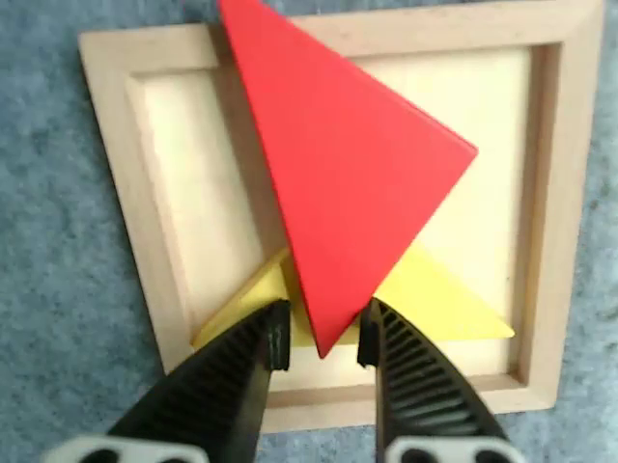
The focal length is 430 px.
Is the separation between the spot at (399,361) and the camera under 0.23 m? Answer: yes
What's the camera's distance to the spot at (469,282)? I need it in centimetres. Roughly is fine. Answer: 13 cm.
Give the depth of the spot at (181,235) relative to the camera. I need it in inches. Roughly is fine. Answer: 5 in from the camera.
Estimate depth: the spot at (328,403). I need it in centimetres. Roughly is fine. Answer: About 14 cm from the camera.
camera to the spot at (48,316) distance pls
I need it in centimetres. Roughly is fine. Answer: The depth is 13 cm.
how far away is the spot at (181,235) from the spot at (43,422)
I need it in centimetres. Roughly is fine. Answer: It's about 9 cm.
